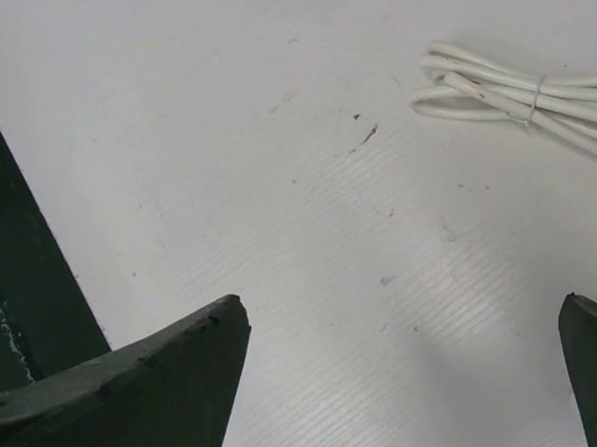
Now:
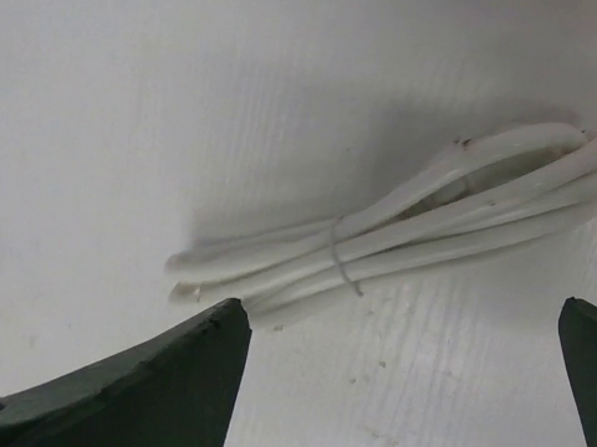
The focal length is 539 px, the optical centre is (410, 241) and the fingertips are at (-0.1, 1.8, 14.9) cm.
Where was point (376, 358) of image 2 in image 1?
[486, 181]
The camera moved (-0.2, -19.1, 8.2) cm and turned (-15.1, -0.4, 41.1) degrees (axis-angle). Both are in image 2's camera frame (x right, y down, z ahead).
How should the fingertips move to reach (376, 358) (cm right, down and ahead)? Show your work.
In image 1: (486, 181)
Lens distortion: small
Without the rotation = (486, 181) rotated by (15.1, 0.4, -41.1) degrees = (381, 1)
Parallax in y = 1 − 358 = -357 px
Pixels from centre = 1 − 241 = -240 px
Depth = (focal length × move down − pixels from centre × move ahead) / parallax = (539 × (-19.1) − (-240) × 8.2) / (-357) = (-10294.9 − (-1968)) / (-357) = -8326.9 / (-357) = 23.3 cm
Right of the camera = (x − centre x) × depth / focal length = (376 − 410) × 23.3 / 539 = -1.5 cm
Down from the camera = (y − centre y) × depth / focal length = (358 − 241) × 23.3 / 539 = 5.1 cm
From the fingertips = (right, down, depth) − fingertips = (-1.5, 5.1, 23.3) − (-0.1, 1.8, 14.9) = (-1.4, 3.3, 8.4) cm
Between the fingers? no
